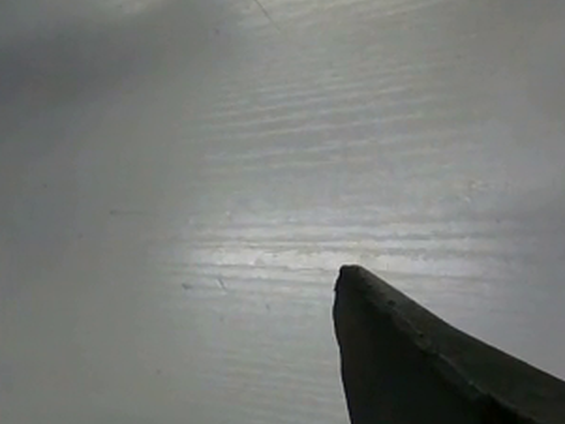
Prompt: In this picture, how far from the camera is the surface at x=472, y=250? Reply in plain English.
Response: It's about 23.0 cm away.

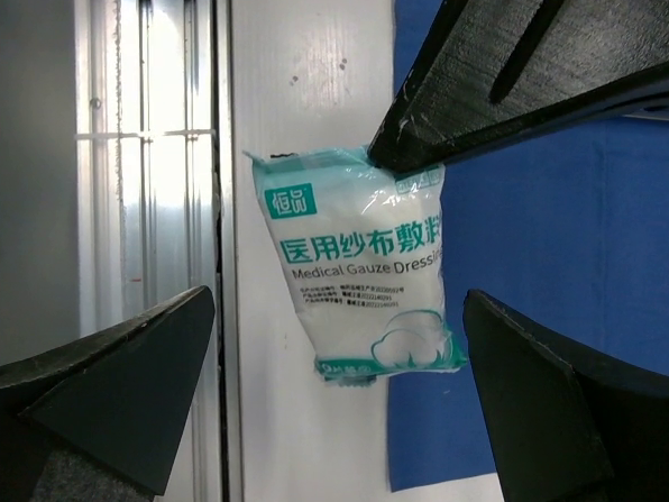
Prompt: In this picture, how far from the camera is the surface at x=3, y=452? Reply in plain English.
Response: It's about 6.4 cm away.

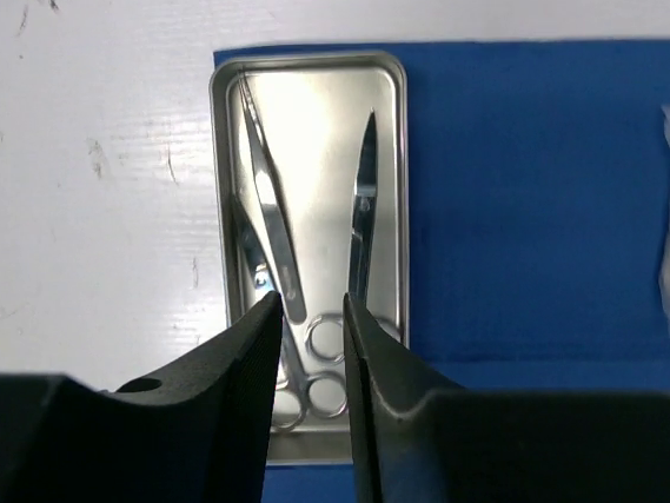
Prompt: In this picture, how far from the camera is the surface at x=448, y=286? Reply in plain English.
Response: It's about 24.8 cm away.

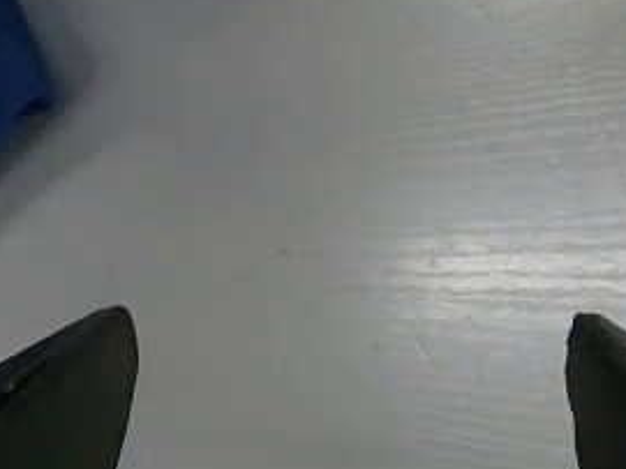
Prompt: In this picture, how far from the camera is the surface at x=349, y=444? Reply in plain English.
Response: It's about 28.6 cm away.

